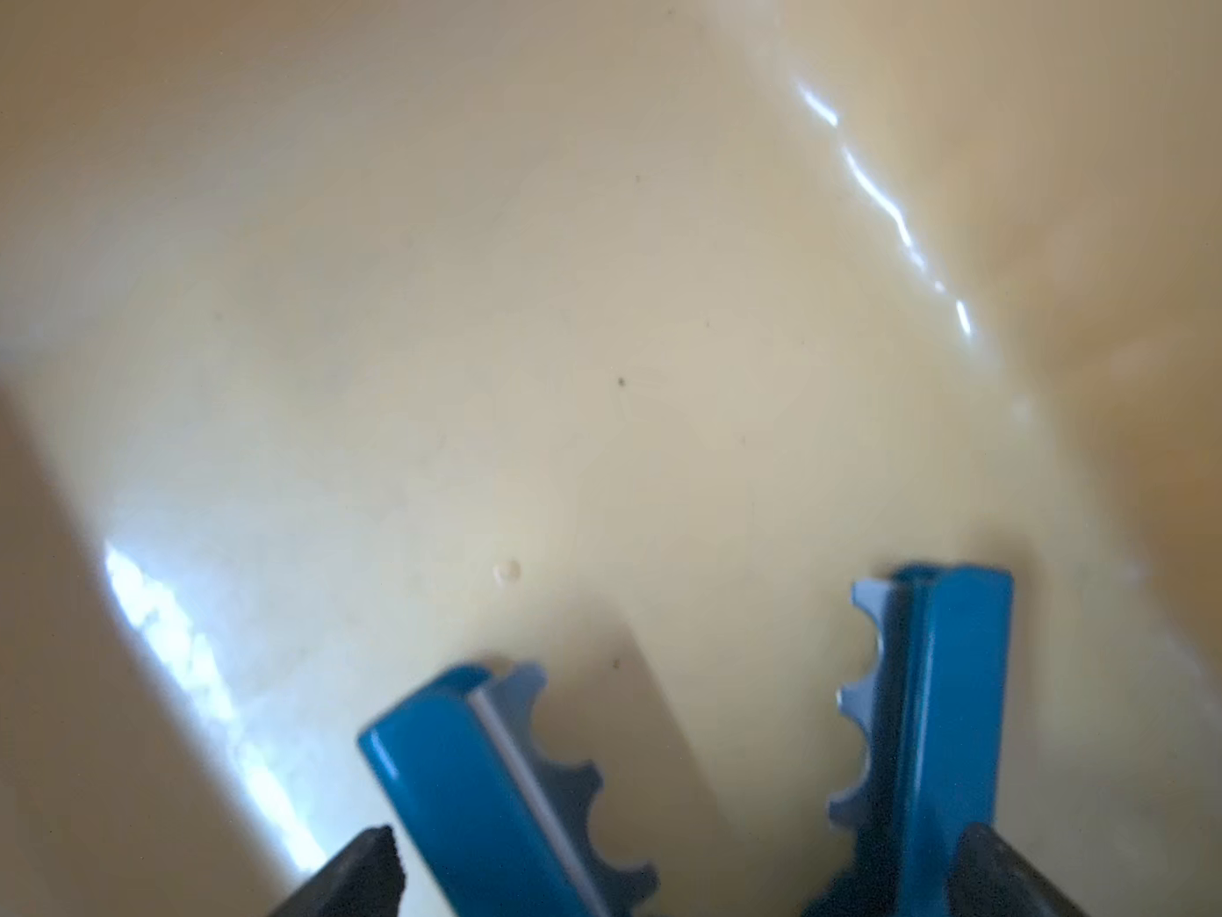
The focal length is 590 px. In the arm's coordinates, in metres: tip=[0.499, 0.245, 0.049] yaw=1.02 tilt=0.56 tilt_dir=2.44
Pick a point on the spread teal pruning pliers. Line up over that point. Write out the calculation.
Spread teal pruning pliers: at (503, 822)
Where the gripper would land: (668, 800)
Gap right in the image ≈ -0.027 m
Gap up in the image ≈ 0.008 m, ignoring height (the point only appears below the landing spot because of the viewpoint)
Image right, in the arm's axes = (cos(yaw), sin(yaw)) = (cos(1.02), sin(1.02)) = (0.523, 0.852)
Image up, in the arm's axes = (-sin(yaw), cos(yaw)) = (-0.852, 0.523)
Move = gap right × image right + gap up × image up = -0.027 × (0.523, 0.852) + 0.008 × (-0.852, 0.523) = (-0.021, -0.019) m
Target = tip + move = (0.499, 0.245) + (-0.021, -0.019) = (0.478, 0.226) m
Length of the move = √((-0.021)² + (-0.019)²) = 0.028 m
Lined up to begin with (within 0.02 m)? 0.028 ≥ 0.02, so no
